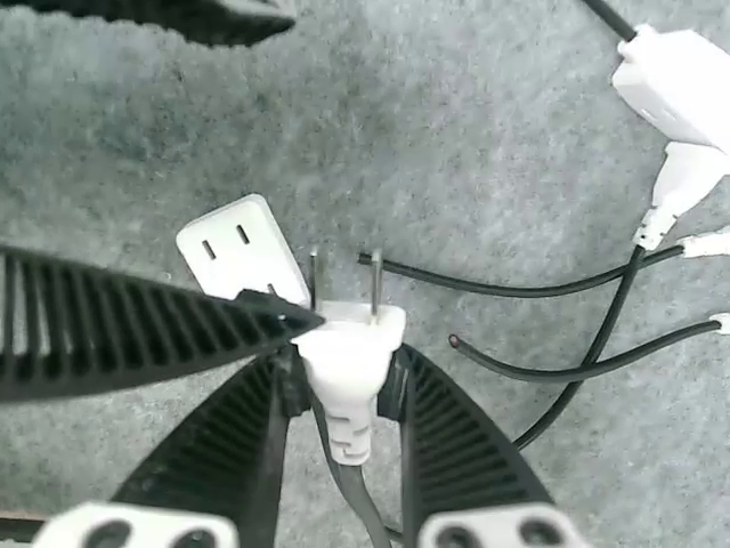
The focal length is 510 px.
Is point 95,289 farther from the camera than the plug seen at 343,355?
nope
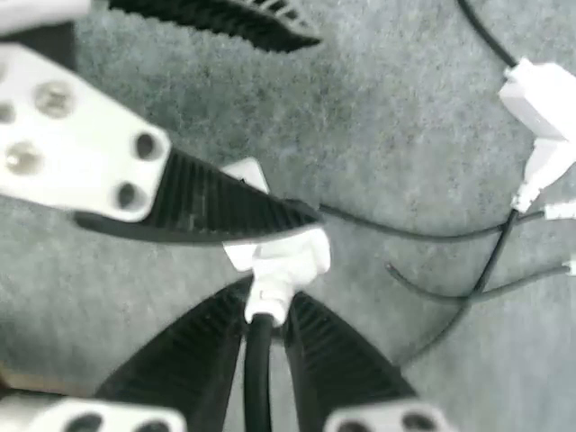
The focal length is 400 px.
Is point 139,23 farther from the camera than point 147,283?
nope
